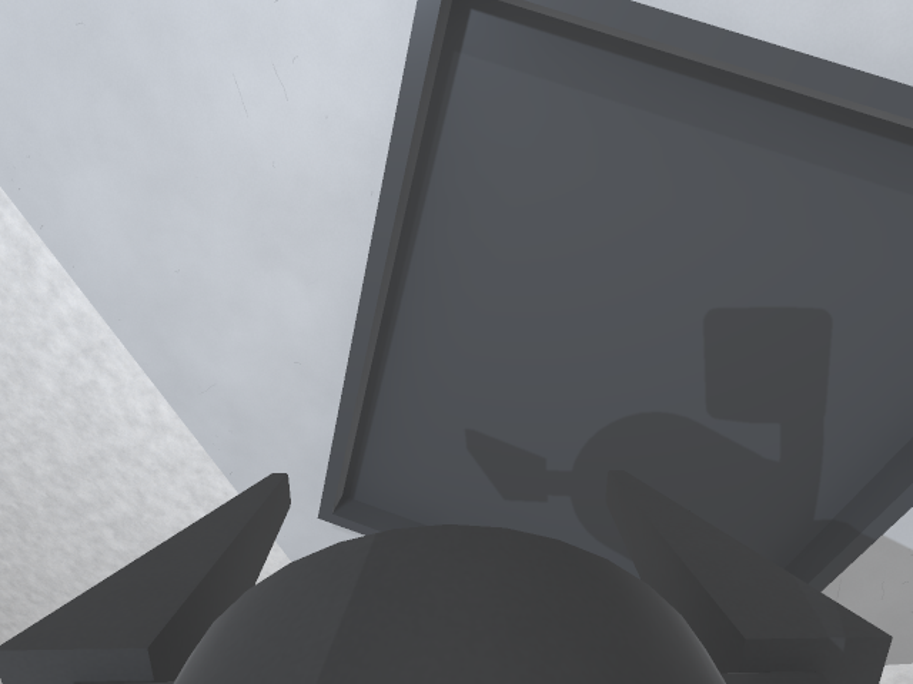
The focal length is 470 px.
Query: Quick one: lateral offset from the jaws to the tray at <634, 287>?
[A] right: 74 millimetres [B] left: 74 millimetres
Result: A
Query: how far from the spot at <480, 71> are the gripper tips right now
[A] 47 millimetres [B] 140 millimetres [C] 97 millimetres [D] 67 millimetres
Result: B
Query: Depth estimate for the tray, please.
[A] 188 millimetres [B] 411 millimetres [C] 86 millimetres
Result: A
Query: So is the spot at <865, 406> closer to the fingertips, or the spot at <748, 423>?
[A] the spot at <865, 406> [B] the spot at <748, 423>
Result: B
